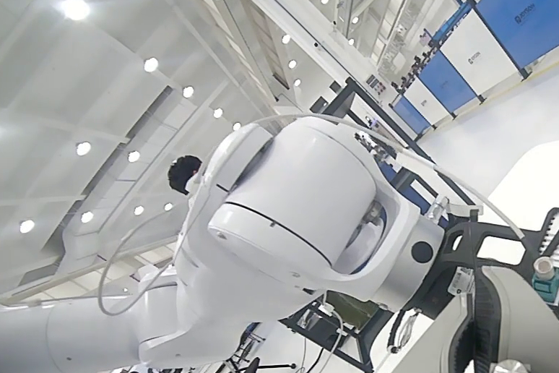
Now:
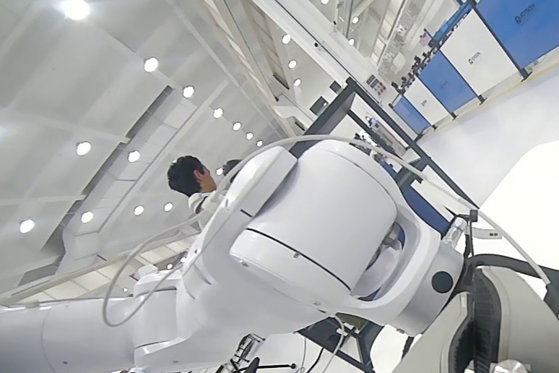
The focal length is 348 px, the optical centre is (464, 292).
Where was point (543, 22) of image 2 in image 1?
[543, 21]
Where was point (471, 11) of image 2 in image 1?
[471, 11]
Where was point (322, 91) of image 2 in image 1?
[322, 91]
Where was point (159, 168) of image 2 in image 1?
[159, 168]
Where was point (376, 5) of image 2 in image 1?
[376, 5]
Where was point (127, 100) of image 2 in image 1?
[127, 100]
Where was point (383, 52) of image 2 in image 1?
[383, 52]
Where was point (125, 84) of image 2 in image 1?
[125, 84]
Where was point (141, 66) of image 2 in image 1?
[141, 66]
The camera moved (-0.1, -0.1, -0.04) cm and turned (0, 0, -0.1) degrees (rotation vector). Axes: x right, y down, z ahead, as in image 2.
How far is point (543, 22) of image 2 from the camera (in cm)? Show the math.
Same point in image 1: (543, 21)
Lens distortion: too large to triangulate
Depth ≈ 362.6 cm
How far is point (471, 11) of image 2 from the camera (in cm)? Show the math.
Same point in image 1: (471, 11)
Lens distortion: too large to triangulate
Depth ≈ 400.1 cm
